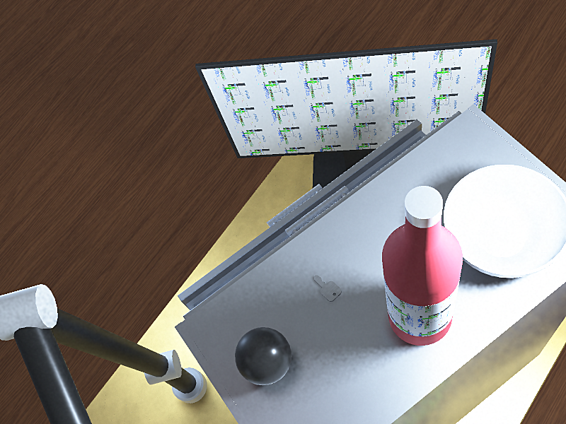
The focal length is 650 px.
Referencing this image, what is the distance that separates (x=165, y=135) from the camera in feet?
9.232

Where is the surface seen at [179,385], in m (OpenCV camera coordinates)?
(-0.206, 0.346, 1.296)

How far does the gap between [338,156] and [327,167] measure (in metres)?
0.039

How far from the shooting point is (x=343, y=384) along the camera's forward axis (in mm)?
767

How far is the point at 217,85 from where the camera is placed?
1240 millimetres

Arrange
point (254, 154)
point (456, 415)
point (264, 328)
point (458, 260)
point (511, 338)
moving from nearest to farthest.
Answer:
1. point (458, 260)
2. point (264, 328)
3. point (511, 338)
4. point (456, 415)
5. point (254, 154)

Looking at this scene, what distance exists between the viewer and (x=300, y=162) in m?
1.600

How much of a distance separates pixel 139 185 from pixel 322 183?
1.364 meters

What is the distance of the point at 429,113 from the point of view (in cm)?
129.2

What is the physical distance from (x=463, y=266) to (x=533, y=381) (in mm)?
611

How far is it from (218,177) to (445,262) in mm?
2130

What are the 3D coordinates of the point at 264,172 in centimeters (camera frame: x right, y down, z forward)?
(-7.6, -15.9, 264.3)

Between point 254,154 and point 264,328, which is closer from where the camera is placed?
point 264,328

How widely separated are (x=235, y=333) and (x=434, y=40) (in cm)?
226.9

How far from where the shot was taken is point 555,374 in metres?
2.109

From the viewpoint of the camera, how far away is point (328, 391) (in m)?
0.767

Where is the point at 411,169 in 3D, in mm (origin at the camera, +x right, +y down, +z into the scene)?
(173, -58, 877)

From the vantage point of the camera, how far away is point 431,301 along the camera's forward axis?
0.627 metres

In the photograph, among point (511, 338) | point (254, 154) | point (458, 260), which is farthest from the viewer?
point (254, 154)

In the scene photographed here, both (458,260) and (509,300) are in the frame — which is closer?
(458,260)

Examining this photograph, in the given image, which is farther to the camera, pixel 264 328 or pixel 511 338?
pixel 511 338

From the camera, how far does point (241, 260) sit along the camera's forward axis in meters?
1.015

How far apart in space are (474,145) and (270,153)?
64.8 centimetres
